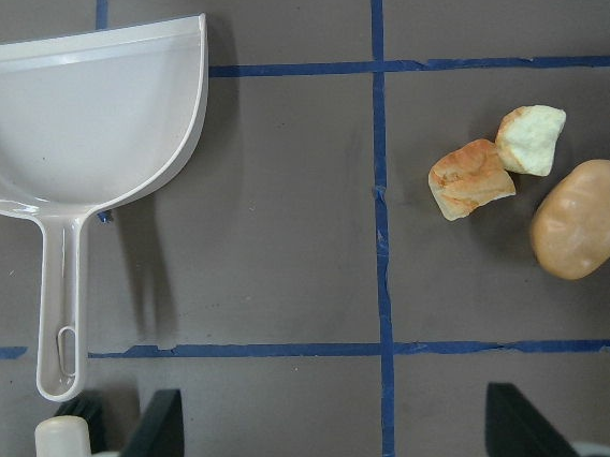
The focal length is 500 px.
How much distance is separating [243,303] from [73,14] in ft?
0.95

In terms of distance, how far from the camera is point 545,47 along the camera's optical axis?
421 mm

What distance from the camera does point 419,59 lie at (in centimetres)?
42.2

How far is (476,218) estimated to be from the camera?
1.358 feet

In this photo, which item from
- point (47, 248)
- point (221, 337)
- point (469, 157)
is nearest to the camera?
point (47, 248)

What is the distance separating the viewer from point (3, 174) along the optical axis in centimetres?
42.0

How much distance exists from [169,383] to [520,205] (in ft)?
1.06

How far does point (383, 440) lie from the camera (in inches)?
15.93

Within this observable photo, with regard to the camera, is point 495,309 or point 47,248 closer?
point 47,248

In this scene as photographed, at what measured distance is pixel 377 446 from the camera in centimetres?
40.4

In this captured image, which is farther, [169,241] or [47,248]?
[169,241]

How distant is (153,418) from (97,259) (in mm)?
319

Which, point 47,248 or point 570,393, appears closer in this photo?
point 47,248

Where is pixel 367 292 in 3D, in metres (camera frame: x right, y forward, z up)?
(0.051, 0.411, -0.052)

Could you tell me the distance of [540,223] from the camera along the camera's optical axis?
376mm

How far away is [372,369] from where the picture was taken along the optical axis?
1.338 feet

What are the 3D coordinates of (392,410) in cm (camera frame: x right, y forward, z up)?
(7.0, 40.6, -14.7)

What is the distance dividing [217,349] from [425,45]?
1.011 ft

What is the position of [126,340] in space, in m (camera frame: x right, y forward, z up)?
(-0.148, 0.410, -0.093)

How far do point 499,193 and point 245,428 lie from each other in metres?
0.27

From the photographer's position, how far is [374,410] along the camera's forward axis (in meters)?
0.41

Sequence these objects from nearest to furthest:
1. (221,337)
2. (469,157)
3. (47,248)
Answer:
(47,248)
(469,157)
(221,337)

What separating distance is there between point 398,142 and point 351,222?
78 mm
